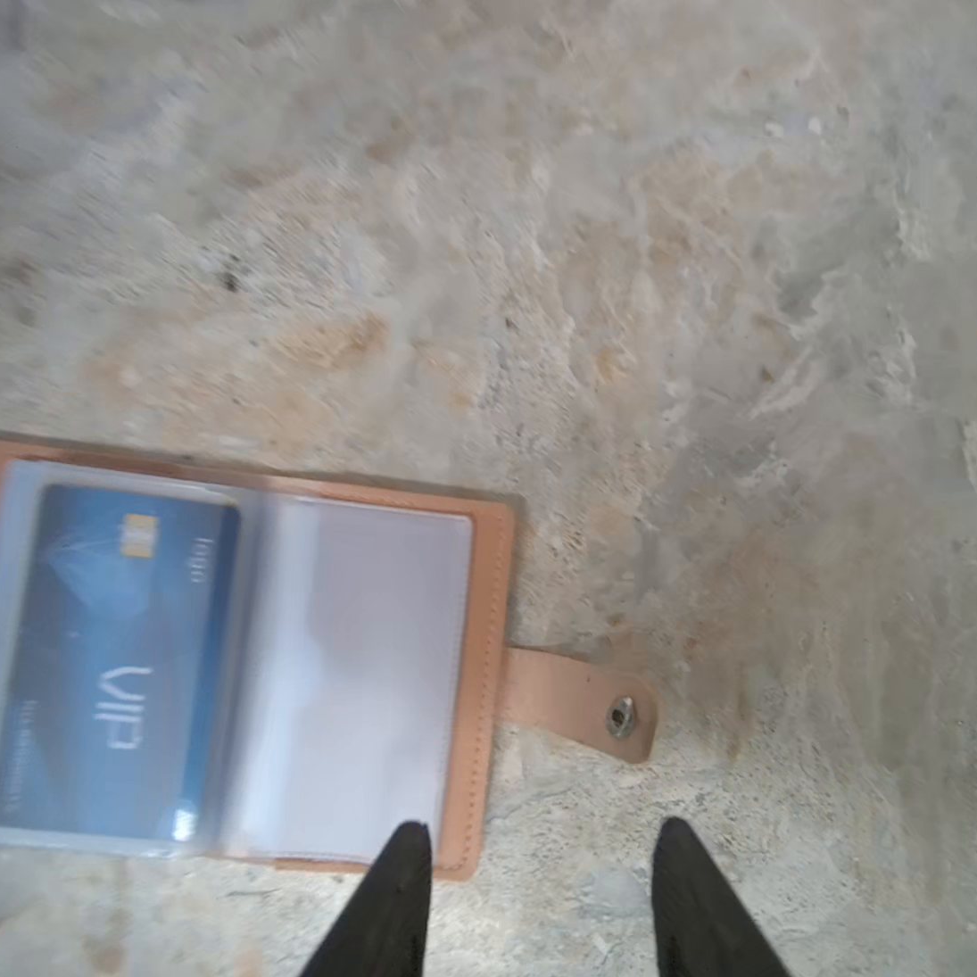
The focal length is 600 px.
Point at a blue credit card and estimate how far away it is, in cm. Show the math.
Location: (101, 763)
Endpoints: (14, 651), (217, 678)
Size in the image = sqrt((217 - 14)**2 + (678 - 651)**2) = 205 px
True size ~ 5.4 cm
Depth = focal length * true size / size in the image = 600 * 5.4 / 205 = 15.8 cm
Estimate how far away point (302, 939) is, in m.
0.175
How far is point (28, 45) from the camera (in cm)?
18.8
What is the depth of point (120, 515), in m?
0.168
